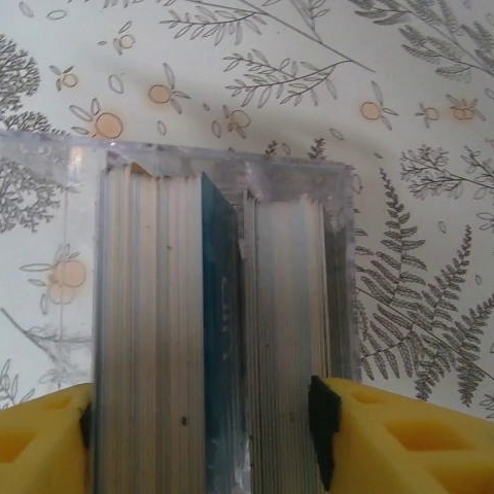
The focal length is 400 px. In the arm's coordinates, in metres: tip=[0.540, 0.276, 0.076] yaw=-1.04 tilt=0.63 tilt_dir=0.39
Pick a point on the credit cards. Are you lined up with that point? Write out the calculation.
Credit cards: at (173, 329)
Spot straight below the gripper: (210, 399)
Error right in the picture ~ -0.009 m
Error up in the picture ~ 0.017 m
Picture right, in the arm's axes = (cos(yaw), sin(yaw)) = (cos(-1.04), sin(-1.04)) = (0.506, -0.862)
Picture up, in the arm's axes = (-sin(yaw), cos(yaw)) = (0.862, 0.506)
Move = error right * picture right + error up * picture up = -0.009 * (0.506, -0.862) + 0.017 * (0.862, 0.506) = (0.010, 0.016) m
Goal = tip + move = (0.540, 0.276) + (0.010, 0.016) = (0.550, 0.292) m
Length of the move = sqrt(0.010**2 + 0.016**2) = 0.019 m
Lined up (within 0.02 m)? 0.019 < 0.02, so yes
